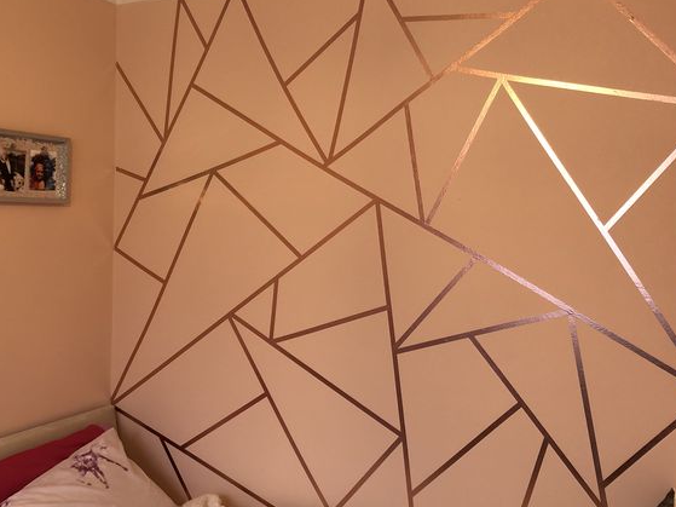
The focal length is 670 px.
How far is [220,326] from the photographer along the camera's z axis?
2.64 metres

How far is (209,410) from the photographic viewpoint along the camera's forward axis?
8.74 feet

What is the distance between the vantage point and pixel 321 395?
245cm

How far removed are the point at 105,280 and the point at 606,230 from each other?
6.49 ft

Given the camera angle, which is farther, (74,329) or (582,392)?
(74,329)

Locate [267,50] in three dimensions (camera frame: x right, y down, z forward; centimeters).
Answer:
(-26, -76, 251)

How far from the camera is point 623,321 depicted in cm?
200

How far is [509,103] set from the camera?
213cm

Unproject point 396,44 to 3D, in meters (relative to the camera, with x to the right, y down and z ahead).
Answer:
(0.20, -0.72, 2.29)

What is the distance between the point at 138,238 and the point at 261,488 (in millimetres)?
1120

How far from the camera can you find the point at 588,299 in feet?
6.71

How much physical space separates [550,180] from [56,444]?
193 centimetres

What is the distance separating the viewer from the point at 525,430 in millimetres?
2134

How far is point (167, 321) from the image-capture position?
2.75 metres

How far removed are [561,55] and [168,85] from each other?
153cm

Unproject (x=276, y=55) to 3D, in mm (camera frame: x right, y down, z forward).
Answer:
(-230, -741, 2499)

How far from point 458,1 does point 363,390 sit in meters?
1.36

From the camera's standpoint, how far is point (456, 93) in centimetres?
221

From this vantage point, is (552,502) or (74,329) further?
(74,329)

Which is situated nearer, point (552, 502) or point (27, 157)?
point (552, 502)

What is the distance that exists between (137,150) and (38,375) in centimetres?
97
